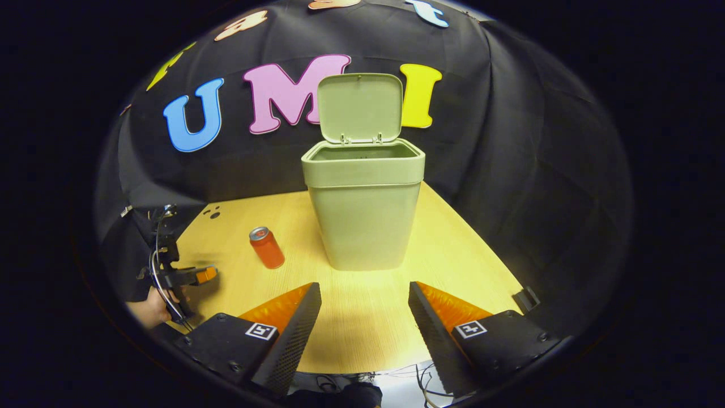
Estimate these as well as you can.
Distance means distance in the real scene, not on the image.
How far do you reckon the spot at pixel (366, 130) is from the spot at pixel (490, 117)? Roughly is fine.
24 inches
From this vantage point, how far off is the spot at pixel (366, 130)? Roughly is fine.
15 inches
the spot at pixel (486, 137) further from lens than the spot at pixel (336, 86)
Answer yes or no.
yes
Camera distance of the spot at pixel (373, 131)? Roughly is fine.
15 inches
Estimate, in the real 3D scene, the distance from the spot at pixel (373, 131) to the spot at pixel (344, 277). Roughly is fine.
15 inches
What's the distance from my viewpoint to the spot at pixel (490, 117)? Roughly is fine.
21 inches
